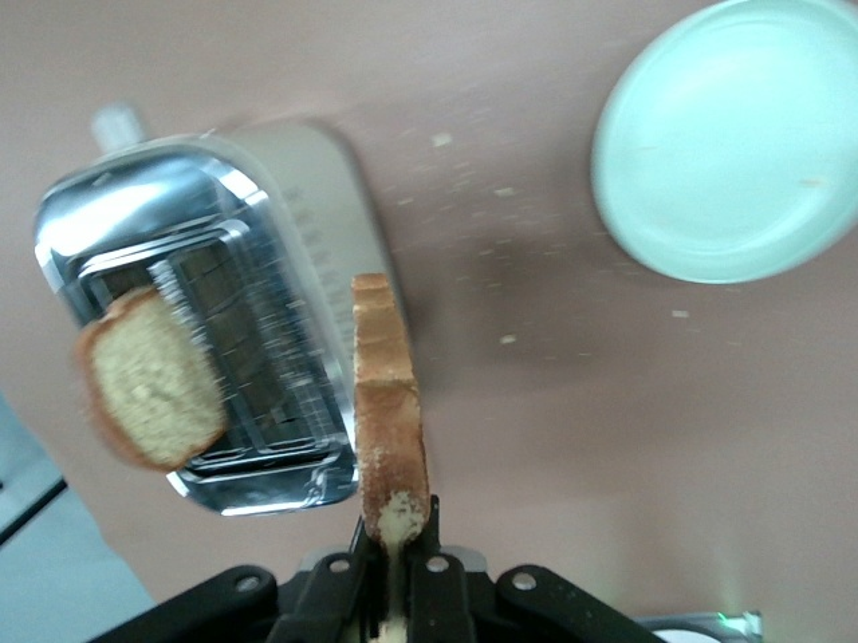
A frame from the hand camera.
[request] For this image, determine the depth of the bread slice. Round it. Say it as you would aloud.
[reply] Five inches
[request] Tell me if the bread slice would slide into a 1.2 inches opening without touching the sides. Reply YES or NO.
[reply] YES
